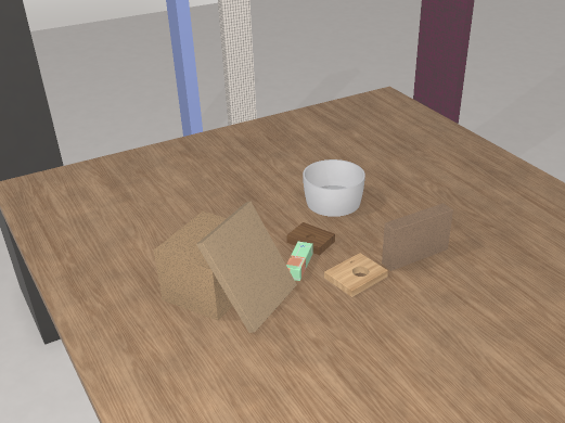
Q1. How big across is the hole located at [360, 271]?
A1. ~1.1 inches

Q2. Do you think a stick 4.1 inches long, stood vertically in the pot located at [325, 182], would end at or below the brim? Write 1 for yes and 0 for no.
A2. 0

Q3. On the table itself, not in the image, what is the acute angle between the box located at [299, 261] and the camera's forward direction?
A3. ~18°

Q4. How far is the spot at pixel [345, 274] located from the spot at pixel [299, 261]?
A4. ~3.2 inches

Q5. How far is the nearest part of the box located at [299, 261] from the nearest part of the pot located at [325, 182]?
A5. ~4.9 inches

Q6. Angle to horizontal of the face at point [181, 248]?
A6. ~0°

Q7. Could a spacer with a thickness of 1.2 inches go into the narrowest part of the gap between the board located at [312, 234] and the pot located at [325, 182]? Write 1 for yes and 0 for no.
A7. 1

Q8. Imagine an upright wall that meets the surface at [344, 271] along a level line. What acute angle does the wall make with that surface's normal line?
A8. ~0°

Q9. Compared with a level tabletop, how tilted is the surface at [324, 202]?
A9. ~83°

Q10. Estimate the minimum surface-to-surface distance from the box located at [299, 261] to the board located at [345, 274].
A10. ~1.5 inches

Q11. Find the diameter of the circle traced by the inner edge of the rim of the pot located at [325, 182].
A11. ~4.5 inches

